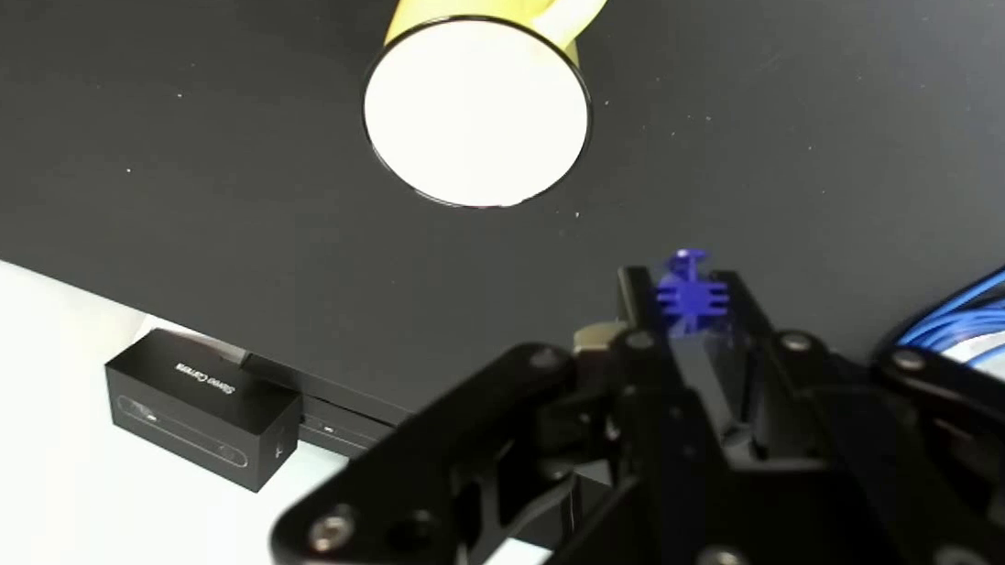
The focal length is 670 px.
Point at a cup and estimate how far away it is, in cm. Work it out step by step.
Location: (475, 90)
Endpoints: (384, 44), (581, 78)
Size in pixels = √((581 − 384)² + (78 − 44)²) = 200 px
Real size ≈ 7.6 cm
Distance = focal length × real size ÷ size in pixels = 670 × 7.6 ÷ 200 = 25.5 cm
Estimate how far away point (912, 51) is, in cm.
35.7
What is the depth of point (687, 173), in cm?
40.9
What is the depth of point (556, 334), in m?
0.512
